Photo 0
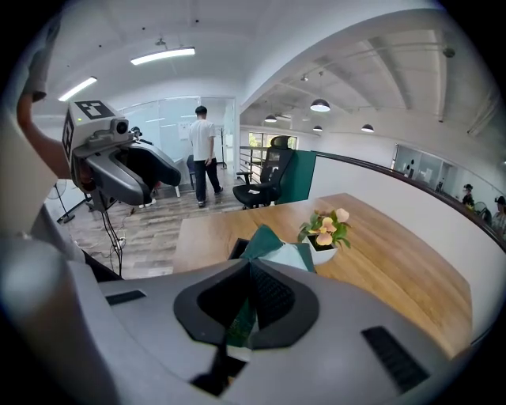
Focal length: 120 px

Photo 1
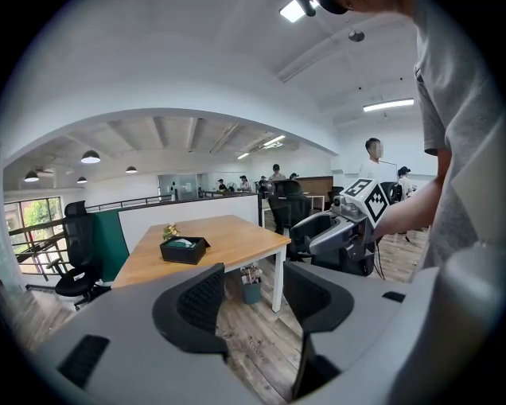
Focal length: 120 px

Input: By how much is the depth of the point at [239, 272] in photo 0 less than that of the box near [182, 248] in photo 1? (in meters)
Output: 0.42 meters.
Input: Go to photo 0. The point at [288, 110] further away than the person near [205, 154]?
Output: Yes.
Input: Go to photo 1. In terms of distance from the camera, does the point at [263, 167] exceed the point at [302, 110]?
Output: Yes.
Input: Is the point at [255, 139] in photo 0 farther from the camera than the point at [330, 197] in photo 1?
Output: Yes.
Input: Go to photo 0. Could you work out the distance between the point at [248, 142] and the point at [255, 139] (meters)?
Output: 0.35 meters.
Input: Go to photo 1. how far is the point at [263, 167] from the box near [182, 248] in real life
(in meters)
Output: 5.97 meters.
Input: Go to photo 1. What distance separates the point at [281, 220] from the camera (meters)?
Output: 1.37 meters.
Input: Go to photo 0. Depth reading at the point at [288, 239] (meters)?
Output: 0.36 meters.
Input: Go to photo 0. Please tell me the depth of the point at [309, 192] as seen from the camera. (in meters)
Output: 1.13 meters.
